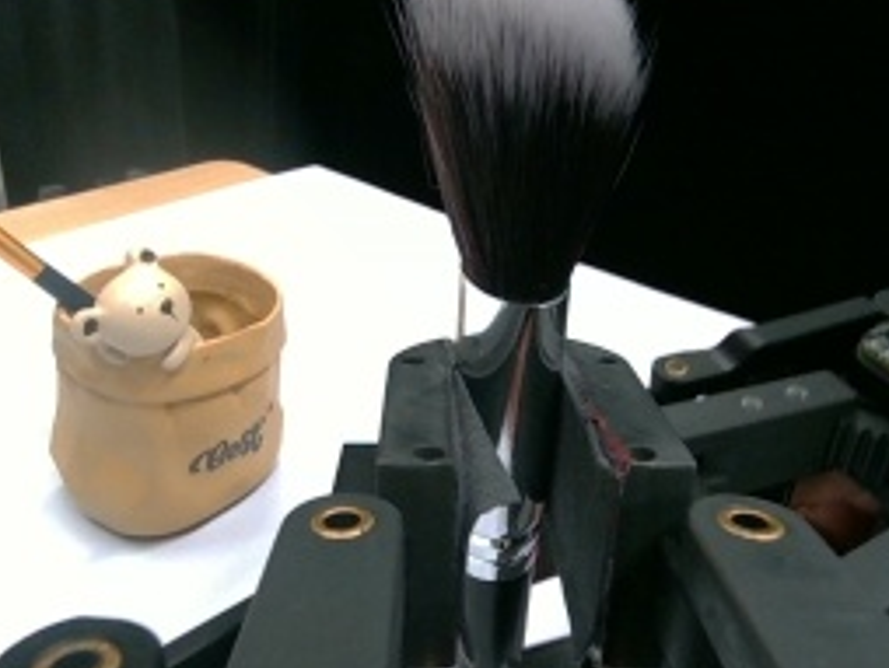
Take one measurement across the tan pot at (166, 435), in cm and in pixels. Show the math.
Real span ≈ 7.2 cm
Edges: (62, 392), (279, 398)
Span in pixels = √((279 − 62)² + (398 − 392)²) = 217 px
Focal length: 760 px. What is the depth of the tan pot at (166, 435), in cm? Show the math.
Depth = focal length × real span ÷ span in pixels = 760 × 7.2 ÷ 217 = 25.2 cm
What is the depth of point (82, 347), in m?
0.235
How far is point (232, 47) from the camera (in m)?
1.355
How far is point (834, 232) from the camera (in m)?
0.880
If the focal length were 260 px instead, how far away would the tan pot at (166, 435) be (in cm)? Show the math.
Depth = focal length × real span ÷ span in pixels = 260 × 7.2 ÷ 217 = 8.6 cm
